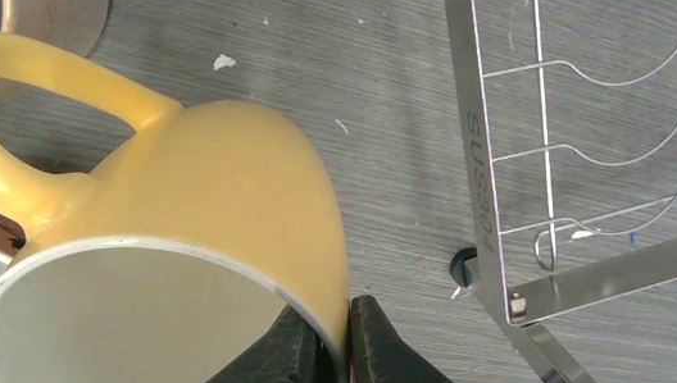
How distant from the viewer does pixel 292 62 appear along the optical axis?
0.898ft

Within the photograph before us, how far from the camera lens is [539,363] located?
23.8cm

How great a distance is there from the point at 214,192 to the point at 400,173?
0.640 feet

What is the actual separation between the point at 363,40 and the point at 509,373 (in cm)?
23.5

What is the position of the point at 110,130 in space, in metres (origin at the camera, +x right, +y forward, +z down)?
(-0.109, 0.270, -0.029)

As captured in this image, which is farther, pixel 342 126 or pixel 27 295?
pixel 342 126

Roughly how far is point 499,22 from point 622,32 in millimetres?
69

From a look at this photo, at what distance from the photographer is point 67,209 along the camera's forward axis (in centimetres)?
10.9

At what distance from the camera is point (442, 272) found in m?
0.33

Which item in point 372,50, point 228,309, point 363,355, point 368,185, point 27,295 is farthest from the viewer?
point 368,185

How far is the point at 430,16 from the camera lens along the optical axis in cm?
27.7

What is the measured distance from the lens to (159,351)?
0.15 metres

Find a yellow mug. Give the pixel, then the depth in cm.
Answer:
(234, 181), 12.3 cm

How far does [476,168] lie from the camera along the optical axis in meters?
0.24

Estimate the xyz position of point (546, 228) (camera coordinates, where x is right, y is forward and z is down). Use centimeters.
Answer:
(12.4, 32.7, 2.2)

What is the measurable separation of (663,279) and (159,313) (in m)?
0.23

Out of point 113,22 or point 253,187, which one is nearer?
point 253,187

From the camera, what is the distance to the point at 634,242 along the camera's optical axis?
340mm
